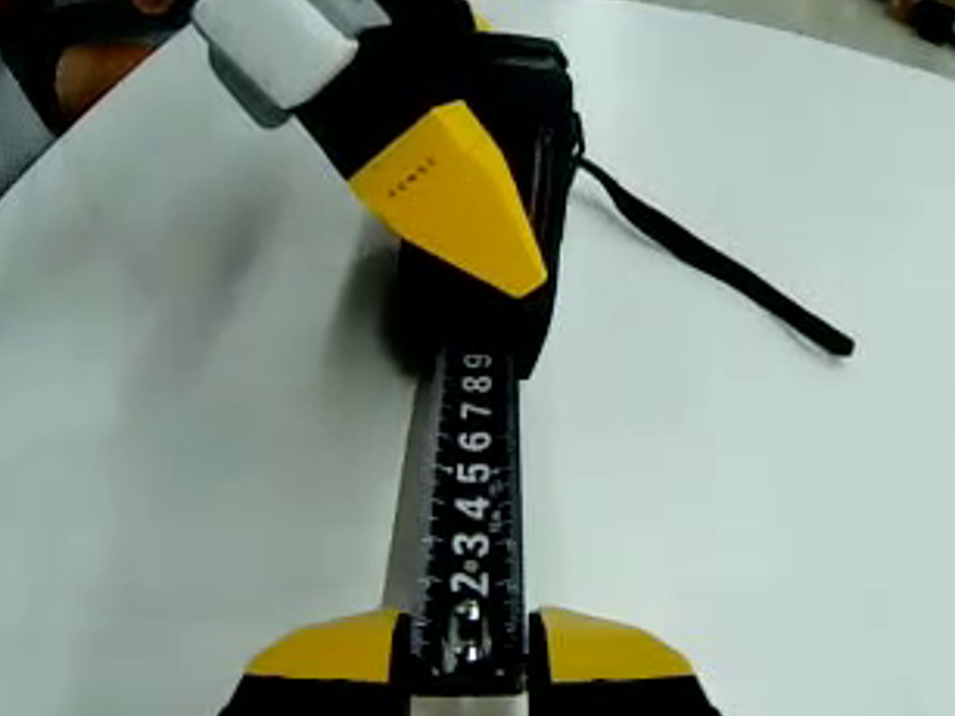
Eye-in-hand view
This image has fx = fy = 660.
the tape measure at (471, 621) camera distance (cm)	11.6
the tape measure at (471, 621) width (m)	0.021
